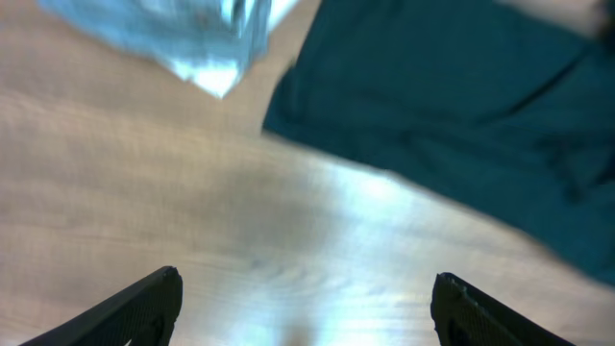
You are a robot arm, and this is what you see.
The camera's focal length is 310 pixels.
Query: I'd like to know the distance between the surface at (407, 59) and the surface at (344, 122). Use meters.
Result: Roughly 0.125m.
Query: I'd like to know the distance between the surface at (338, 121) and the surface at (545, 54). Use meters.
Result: Roughly 0.301m.
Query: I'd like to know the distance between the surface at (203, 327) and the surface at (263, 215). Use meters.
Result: Roughly 0.182m.
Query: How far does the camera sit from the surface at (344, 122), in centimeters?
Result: 43.6cm or so.
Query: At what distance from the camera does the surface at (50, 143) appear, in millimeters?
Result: 450mm or so.
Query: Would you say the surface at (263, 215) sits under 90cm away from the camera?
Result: yes
